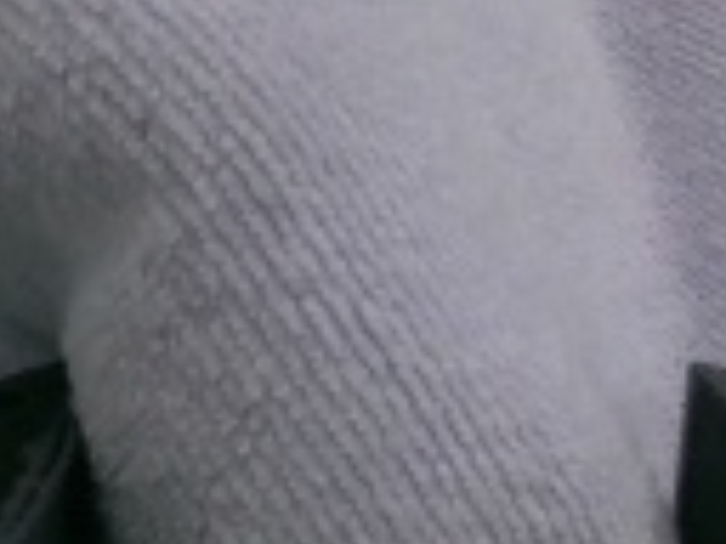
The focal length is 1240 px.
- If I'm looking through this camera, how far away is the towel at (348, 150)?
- Roughly 85 mm
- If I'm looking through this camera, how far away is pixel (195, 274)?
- Roughly 79 mm
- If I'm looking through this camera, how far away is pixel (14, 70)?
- Roughly 78 mm
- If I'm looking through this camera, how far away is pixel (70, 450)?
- Roughly 80 mm
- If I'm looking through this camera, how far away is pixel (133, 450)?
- Roughly 80 mm
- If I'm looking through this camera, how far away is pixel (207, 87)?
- Roughly 81 mm
